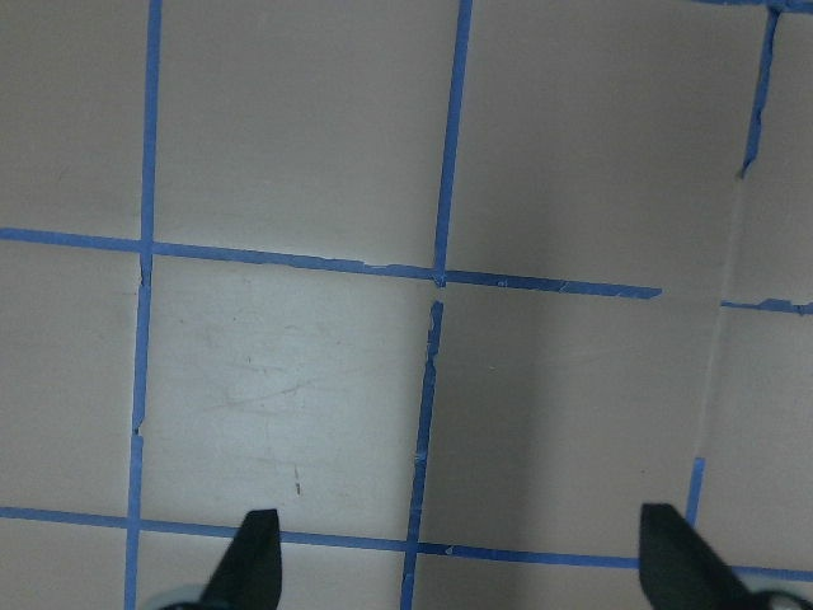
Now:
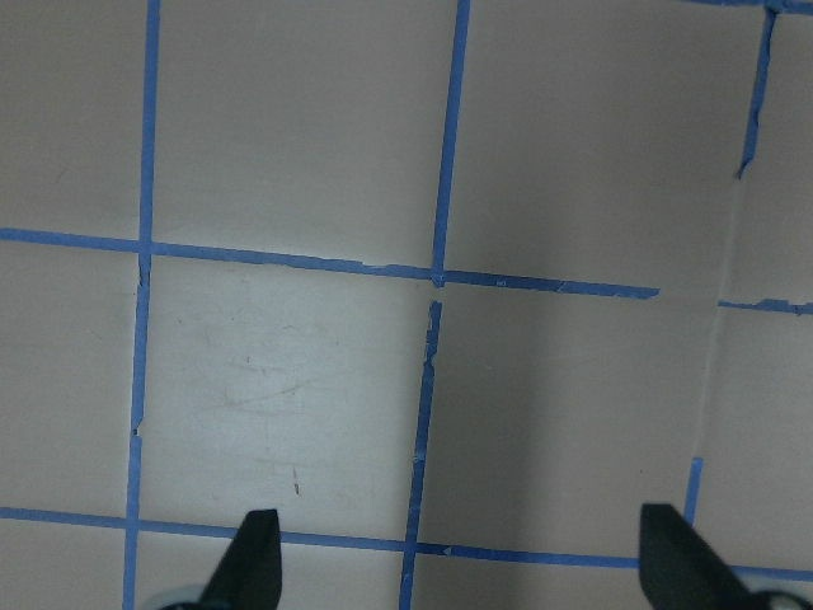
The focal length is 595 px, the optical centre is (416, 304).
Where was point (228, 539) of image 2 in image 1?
[228, 539]
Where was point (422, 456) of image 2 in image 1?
[423, 456]
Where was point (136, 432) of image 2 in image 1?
[137, 432]
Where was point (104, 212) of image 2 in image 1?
[106, 212]
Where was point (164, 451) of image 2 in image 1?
[165, 451]
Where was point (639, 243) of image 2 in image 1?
[641, 243]
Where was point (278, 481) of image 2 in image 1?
[280, 480]
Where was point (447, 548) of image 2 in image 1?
[449, 548]
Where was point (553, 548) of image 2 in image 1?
[554, 548]
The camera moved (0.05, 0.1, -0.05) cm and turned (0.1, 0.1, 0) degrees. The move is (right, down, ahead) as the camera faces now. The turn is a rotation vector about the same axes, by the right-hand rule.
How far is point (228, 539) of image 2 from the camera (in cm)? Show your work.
Same point in image 1: (228, 539)
Lens distortion: small
With the camera's turn undone = (228, 539) rotated by (-0.1, -0.1, 0) degrees = (227, 540)
Shift in x = 227 - 228 = -1 px, too small to triangulate
Depth by eye ≈ 50.3 cm
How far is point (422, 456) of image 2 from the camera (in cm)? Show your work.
Same point in image 1: (423, 456)
Lens distortion: small
With the camera's turn undone = (423, 456) rotated by (-0.1, -0.1, 0) degrees = (422, 457)
Shift in y = 457 - 456 = 1 px, too small to triangulate
Depth by eye ≈ 50.0 cm
